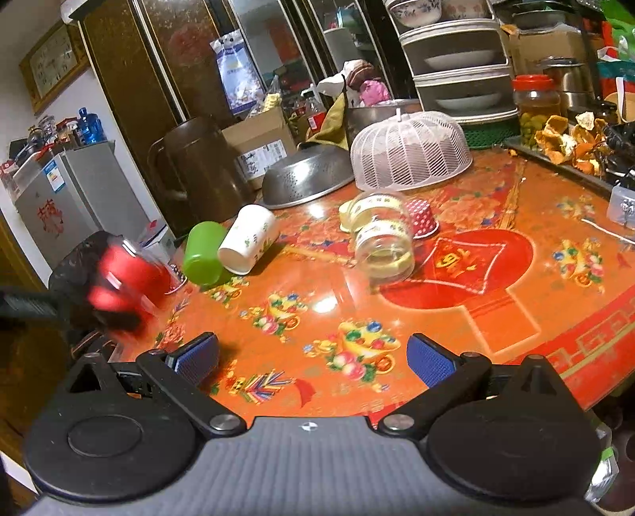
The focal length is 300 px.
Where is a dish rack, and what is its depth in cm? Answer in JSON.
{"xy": [460, 68], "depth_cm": 43.2}
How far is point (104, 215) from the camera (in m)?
1.246
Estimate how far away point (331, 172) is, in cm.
56.2
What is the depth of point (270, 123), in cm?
70.0
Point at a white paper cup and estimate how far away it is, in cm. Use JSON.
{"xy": [248, 244], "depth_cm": 37.4}
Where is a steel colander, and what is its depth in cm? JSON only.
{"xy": [308, 181], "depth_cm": 56.0}
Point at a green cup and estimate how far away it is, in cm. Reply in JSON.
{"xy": [204, 254], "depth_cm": 38.1}
